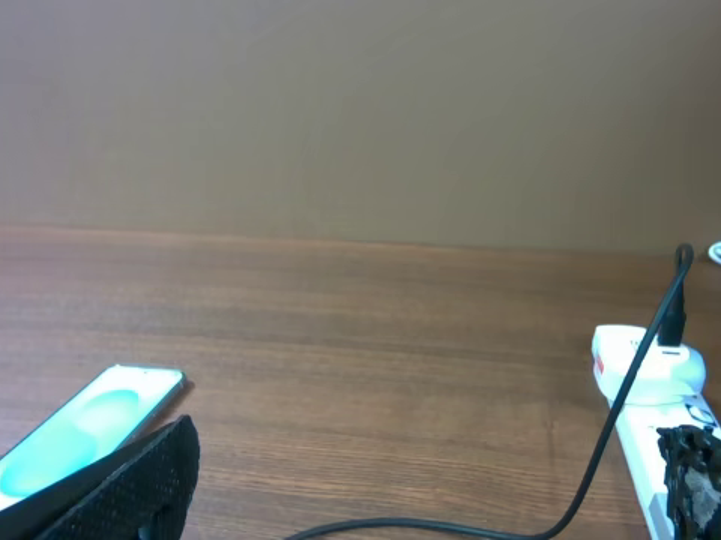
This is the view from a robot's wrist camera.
Looking at this photo, what's the depth of the phone? Use centimetres. Number only.
33.6

Measure the sideways offset of the phone from the jaws. Use centimetres.
left 23.6

